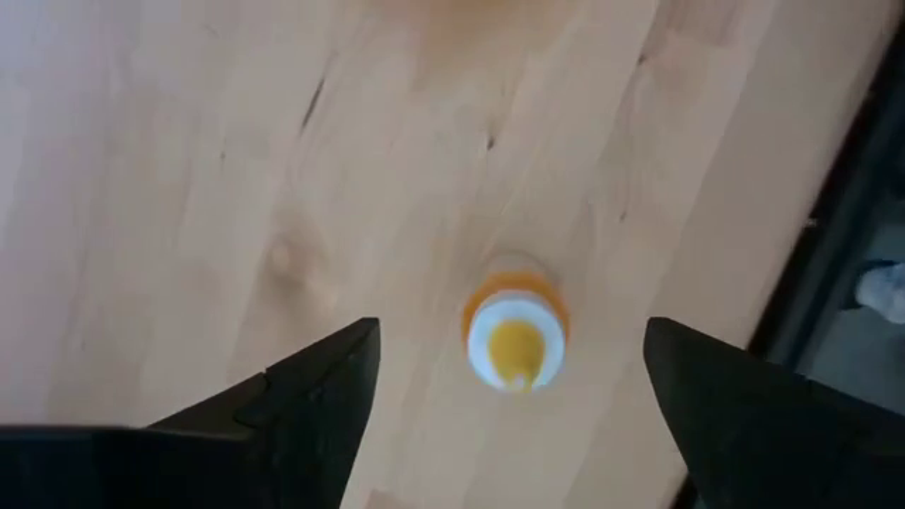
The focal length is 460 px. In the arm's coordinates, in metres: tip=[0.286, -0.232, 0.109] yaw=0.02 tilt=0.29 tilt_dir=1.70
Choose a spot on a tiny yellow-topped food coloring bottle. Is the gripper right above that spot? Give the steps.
Tiny yellow-topped food coloring bottle: pixel (518, 340)
Spot straight below the gripper: (493, 318)
Offset right in the image ~ 0.007 m
Offset up in the image ~ -0.005 m
Image right, in the arm's axes = (cos(yaw), sin(yaw)) = (cos(0.02), sin(0.02)) = (1.000, 0.020)
Image up, in the arm's axes = (-sin(yaw), cos(yaw)) = (-0.020, 1.000)
Move = offset right * image right + offset up * image up = 0.007 * (1.000, 0.020) + (-0.005) * (-0.020, 1.000) = (0.007, -0.005) m
Target = tip + move = (0.286, -0.232) + (0.007, -0.005) = (0.293, -0.237) m
Length of the move = sqrt(0.007**2 + (-0.005)**2) = 0.009 m
Lined up (within 0.02 m)? 0.009 < 0.02, so yes
